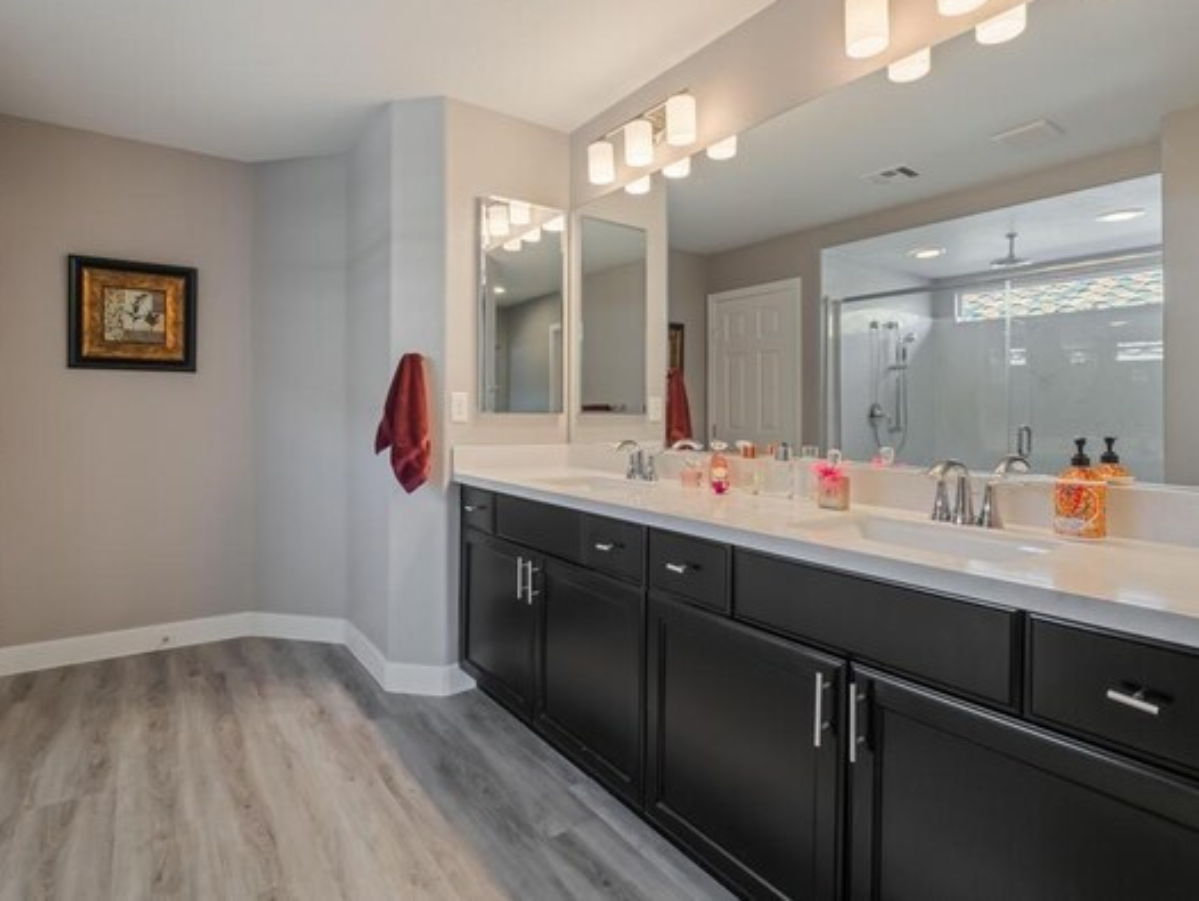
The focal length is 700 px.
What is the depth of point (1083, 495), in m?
1.469
